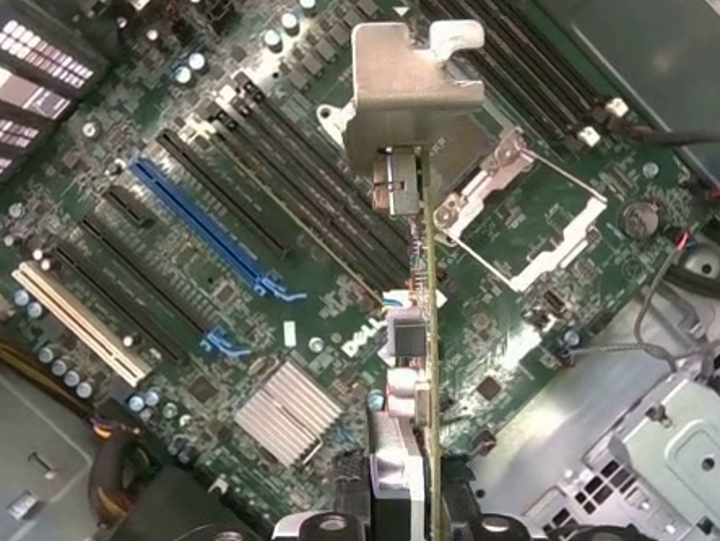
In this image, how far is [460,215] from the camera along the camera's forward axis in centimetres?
33.5

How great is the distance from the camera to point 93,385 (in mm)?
344

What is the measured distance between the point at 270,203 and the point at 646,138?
0.629 ft

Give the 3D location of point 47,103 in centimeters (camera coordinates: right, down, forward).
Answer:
(-15.1, -8.1, 31.1)

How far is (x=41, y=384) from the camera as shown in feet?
1.100

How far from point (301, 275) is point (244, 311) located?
0.036 metres

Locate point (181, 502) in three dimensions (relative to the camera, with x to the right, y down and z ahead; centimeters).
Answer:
(-8.6, 11.1, 30.3)

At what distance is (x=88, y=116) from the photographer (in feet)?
1.109

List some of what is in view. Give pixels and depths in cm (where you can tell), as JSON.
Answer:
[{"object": "gpu", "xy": [418, 312]}, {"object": "metal bracket", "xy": [407, 93]}, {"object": "green motherboard", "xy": [333, 294], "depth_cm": 34.7}]

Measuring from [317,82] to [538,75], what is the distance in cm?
11.6

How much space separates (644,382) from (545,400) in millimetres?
59

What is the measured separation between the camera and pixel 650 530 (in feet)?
0.977

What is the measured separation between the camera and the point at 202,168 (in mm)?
338

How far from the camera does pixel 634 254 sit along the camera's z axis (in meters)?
0.351

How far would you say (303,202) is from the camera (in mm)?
341

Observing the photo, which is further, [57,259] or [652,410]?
[57,259]

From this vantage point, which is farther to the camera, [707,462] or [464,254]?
[464,254]
